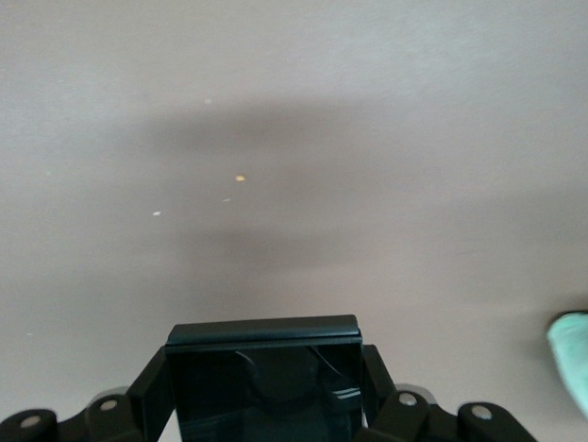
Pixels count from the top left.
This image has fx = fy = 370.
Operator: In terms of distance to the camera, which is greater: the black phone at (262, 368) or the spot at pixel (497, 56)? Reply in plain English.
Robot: Looks like the spot at pixel (497, 56).
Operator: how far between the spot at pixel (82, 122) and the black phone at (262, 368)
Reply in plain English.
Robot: Looks like 10.3 in.
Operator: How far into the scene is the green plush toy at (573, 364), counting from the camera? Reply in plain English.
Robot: 11.0 in from the camera.
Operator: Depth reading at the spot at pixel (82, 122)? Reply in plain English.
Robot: 11.5 in from the camera.
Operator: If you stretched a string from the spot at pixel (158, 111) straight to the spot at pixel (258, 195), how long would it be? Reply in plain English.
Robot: My estimate is 4.0 in.
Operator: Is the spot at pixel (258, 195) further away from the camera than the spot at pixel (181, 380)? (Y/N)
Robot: Y.
